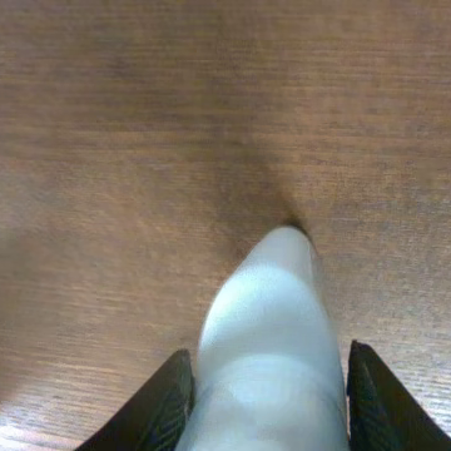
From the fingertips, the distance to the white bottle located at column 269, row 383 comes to 1.9 cm.
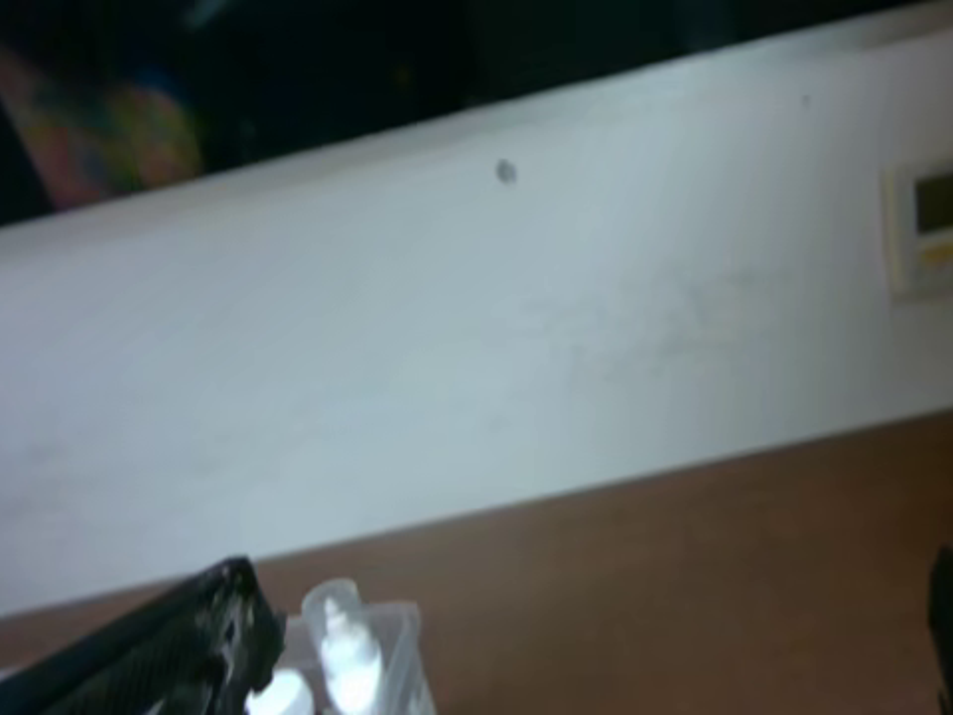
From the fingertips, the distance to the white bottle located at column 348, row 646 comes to 31.6 cm.
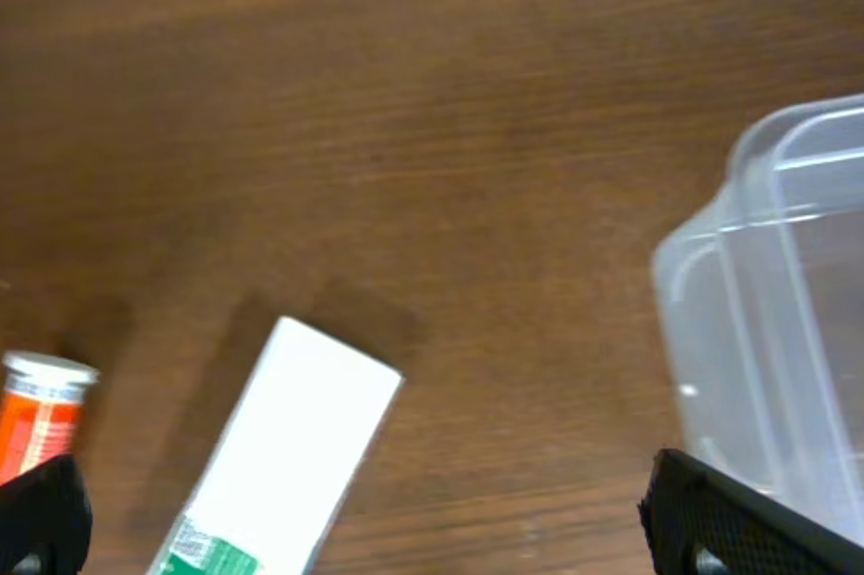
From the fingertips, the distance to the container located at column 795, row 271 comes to 22.7 cm.
